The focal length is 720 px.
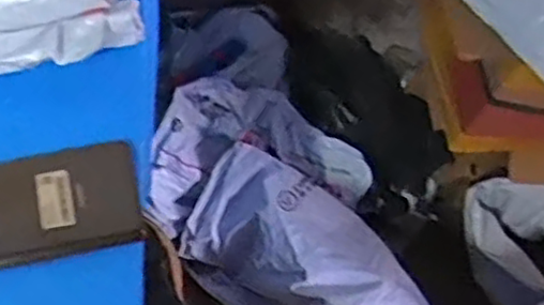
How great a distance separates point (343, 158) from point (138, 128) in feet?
1.297

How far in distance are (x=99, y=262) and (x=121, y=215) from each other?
0.033 m

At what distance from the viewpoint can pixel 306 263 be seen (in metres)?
0.941

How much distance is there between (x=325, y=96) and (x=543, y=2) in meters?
0.434

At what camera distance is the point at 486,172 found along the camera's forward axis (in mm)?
1091

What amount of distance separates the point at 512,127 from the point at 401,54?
38.7cm

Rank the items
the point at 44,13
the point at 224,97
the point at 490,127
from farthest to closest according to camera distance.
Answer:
the point at 224,97 → the point at 490,127 → the point at 44,13

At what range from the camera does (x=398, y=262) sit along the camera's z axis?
0.989m

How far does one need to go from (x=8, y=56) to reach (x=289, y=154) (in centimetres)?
59.3

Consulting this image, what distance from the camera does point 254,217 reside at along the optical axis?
3.138 ft

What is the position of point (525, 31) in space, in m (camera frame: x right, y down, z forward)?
(0.226, -0.109, 0.694)

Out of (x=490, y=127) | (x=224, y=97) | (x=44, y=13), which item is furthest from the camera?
(x=224, y=97)

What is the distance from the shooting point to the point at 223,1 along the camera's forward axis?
1.061 meters

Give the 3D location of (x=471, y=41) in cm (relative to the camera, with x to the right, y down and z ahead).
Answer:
(19.0, -10.7, 73.5)

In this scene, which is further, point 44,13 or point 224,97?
point 224,97

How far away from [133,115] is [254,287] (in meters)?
0.398

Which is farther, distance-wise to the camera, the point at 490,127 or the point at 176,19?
the point at 176,19

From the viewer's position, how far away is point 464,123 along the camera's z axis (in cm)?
90.5

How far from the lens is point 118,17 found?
0.503 meters

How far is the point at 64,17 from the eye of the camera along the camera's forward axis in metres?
0.486

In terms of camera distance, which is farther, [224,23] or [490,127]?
[224,23]

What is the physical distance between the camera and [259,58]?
1.072 m

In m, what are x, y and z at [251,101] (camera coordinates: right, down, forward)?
(-0.032, -0.074, 1.049)
